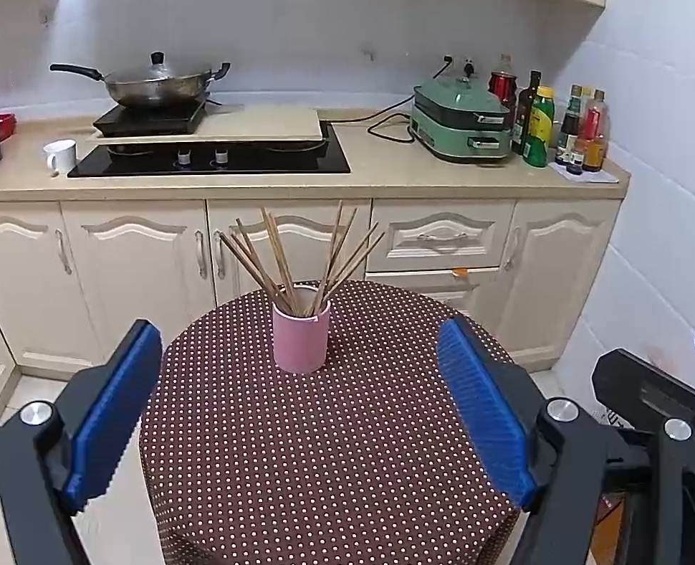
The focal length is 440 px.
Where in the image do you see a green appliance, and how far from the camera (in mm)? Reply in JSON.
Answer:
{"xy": [461, 119], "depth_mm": 1097}

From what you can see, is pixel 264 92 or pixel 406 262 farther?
pixel 264 92

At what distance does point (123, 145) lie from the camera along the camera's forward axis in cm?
107.4

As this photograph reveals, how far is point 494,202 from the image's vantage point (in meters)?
1.097

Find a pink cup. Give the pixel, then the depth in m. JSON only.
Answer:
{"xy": [300, 336], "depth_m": 0.599}

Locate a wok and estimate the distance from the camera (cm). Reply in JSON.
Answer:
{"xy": [152, 84], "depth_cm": 97.0}

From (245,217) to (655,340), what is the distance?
46.59 inches

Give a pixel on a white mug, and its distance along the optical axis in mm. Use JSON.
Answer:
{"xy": [59, 155], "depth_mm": 935}

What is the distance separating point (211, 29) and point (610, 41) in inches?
51.76

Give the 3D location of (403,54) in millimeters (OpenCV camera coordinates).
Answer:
(206, -765, 1360)

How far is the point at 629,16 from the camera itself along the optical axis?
0.946 m

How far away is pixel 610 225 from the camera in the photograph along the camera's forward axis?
121.3 centimetres

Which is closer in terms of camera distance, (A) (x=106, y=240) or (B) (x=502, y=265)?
(A) (x=106, y=240)

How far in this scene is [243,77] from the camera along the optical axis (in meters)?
1.338

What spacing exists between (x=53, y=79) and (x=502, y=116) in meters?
1.512

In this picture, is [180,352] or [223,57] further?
[223,57]

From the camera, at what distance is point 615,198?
3.789ft

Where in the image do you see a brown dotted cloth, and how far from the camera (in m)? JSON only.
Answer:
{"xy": [317, 453], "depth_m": 0.530}

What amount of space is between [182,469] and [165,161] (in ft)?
2.748

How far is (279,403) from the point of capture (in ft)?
1.940

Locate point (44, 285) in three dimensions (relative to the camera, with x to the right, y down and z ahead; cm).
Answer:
(-87.2, 4.3, 106.8)

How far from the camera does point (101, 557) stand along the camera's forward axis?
2.884ft
